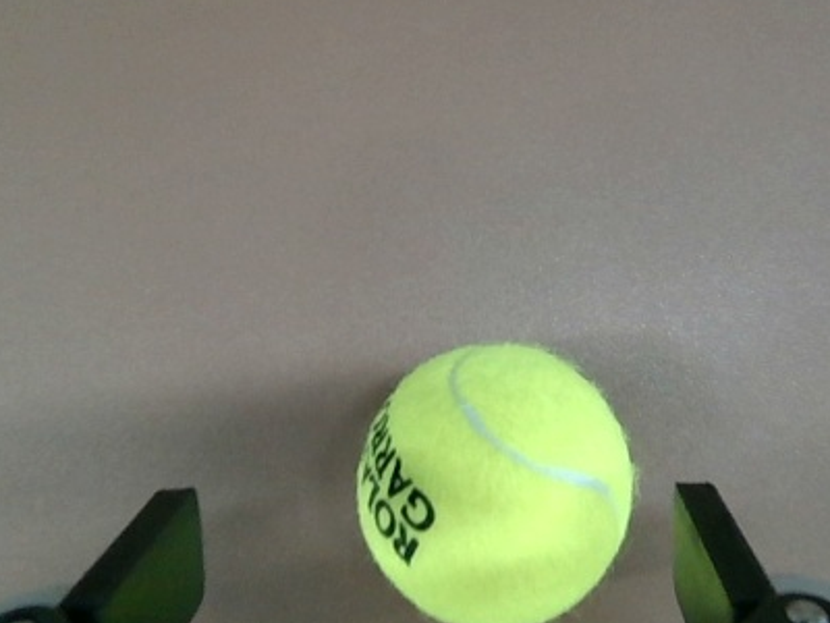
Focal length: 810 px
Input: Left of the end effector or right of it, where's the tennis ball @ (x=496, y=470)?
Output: Right, I think.
